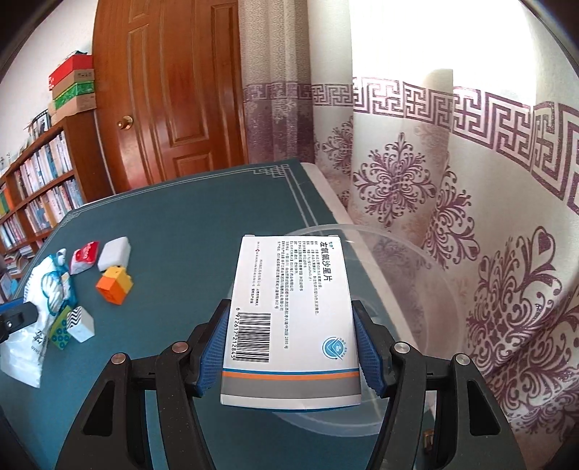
How far off is pixel (330, 268) from whoever took this picture?
About 12.4 cm.
What distance is pixel (193, 370) from the camera at?
About 6.4 cm.
Tell me the distance from the viewpoint to pixel (131, 355).
About 16.9 cm.
Give me the range from the camera to pixel (124, 218).
About 38.3 cm.
How far is pixel (124, 218) from pixel (193, 370)?
About 46.8 cm.
In this picture, how far from the camera is pixel (306, 94)?
About 47.4 cm.
What's the camera's distance to pixel (284, 231)?
About 32.0 cm.
What depth does the camera see pixel (221, 207) at?
About 38.2 cm.
